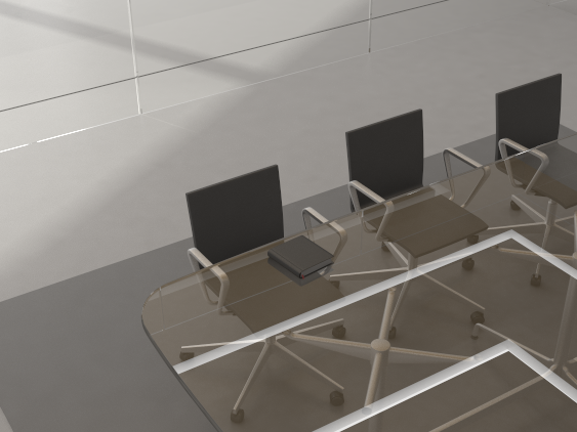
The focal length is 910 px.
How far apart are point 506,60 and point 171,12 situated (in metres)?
2.51

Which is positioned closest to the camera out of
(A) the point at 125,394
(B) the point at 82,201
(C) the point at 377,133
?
(A) the point at 125,394

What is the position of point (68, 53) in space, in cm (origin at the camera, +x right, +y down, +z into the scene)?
(-135, -99, 553)

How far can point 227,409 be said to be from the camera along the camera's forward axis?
2.63 meters

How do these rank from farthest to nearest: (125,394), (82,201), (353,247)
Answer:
(82,201) > (125,394) > (353,247)

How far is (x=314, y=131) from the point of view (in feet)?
18.9

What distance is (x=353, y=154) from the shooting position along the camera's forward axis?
13.1 feet

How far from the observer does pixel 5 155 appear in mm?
5538

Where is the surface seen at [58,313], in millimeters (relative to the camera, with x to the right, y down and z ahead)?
(-1067, 455, 4182)

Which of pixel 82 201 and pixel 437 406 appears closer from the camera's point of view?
pixel 437 406

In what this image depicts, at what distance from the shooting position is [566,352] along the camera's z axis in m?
2.84

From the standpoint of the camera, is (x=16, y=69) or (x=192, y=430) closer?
(x=192, y=430)

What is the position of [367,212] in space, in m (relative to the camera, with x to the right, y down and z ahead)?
(0.31, -0.01, 3.55)

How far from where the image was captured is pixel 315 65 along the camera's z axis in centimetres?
663

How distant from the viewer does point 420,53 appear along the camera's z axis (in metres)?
6.84

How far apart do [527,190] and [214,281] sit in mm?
1358

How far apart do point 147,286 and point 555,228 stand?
1.94 m

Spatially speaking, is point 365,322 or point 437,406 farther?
point 365,322

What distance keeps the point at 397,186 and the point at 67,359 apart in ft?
5.51

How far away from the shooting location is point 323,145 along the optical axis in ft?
18.4

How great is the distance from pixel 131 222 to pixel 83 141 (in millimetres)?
1053

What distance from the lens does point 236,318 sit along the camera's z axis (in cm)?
299

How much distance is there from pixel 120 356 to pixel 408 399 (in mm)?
1664
